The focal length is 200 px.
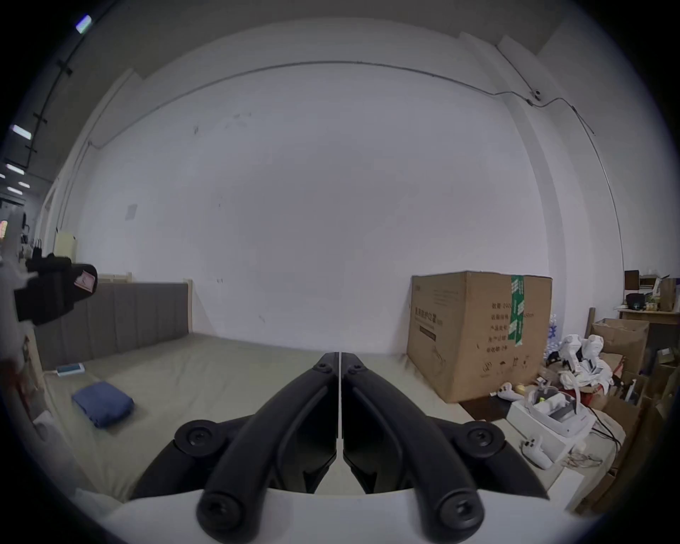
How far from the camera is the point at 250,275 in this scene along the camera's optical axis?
1.210 metres

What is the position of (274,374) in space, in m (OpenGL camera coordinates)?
(-0.282, -0.441, -0.773)

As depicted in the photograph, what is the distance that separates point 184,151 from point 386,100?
1.882m

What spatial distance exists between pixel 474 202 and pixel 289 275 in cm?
140.9

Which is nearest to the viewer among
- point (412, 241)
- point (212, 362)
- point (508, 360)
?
point (508, 360)

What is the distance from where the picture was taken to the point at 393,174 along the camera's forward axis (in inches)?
48.38

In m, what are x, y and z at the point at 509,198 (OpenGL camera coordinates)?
(1.413, 0.618, -1.211)

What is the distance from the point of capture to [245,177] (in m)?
1.247

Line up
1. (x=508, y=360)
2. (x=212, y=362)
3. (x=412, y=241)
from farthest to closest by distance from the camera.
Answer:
(x=412, y=241) → (x=212, y=362) → (x=508, y=360)

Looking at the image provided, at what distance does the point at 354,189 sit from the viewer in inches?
48.32

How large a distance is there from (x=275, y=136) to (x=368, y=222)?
98.9 centimetres

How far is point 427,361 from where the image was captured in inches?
32.66

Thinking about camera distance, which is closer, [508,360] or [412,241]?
[508,360]

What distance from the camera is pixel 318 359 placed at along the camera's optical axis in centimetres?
101.9

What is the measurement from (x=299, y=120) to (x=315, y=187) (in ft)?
2.141

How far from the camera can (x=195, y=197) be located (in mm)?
1248

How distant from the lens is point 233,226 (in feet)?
4.029

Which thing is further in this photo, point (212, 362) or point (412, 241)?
point (412, 241)

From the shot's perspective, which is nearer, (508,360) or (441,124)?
(508,360)

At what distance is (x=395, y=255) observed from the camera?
1.203m

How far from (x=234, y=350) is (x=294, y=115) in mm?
1737

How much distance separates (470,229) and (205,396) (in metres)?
1.705

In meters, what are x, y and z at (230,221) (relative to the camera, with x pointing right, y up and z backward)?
(-0.752, 0.355, -1.231)
